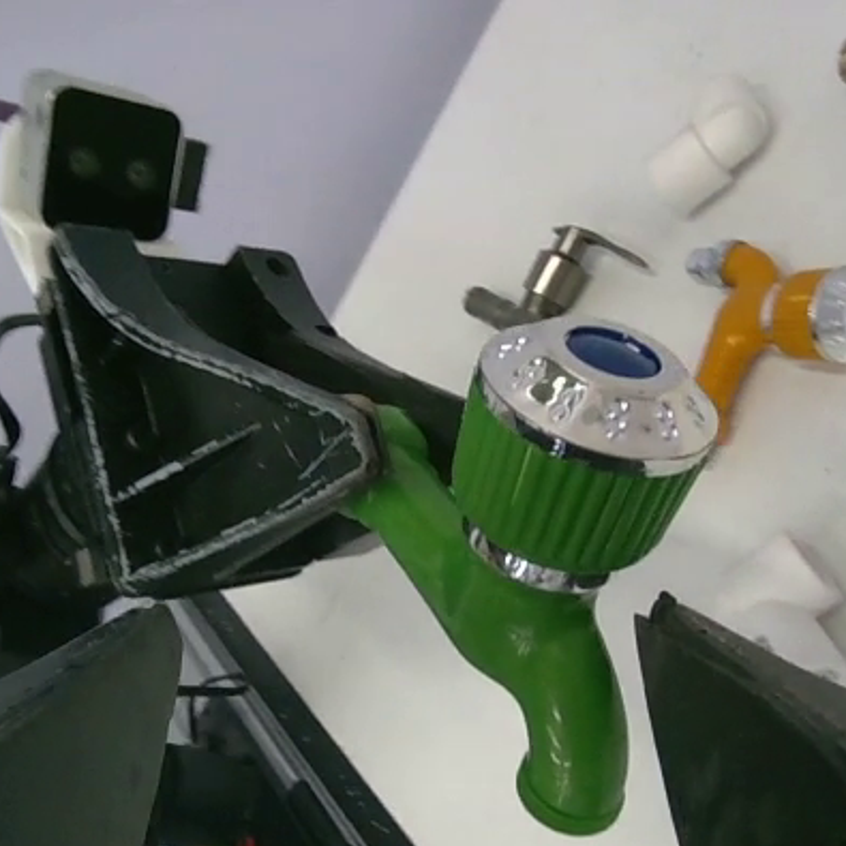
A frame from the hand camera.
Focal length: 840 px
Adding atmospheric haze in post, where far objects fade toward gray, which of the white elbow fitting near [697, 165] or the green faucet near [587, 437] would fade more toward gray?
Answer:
the white elbow fitting
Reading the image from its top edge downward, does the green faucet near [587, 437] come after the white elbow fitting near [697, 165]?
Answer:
yes
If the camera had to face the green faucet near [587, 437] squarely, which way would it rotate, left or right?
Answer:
right
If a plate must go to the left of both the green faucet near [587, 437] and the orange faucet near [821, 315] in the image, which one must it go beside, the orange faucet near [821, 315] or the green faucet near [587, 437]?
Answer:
the green faucet
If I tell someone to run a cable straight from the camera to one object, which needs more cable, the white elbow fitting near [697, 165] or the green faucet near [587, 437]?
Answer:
the white elbow fitting
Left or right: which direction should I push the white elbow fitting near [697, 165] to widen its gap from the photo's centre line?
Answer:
right
